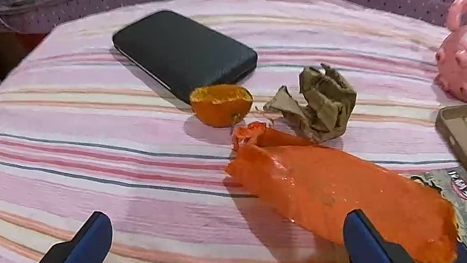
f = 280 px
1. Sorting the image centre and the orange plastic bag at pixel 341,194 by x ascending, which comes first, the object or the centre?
the centre
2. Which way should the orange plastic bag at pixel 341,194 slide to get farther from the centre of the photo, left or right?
right
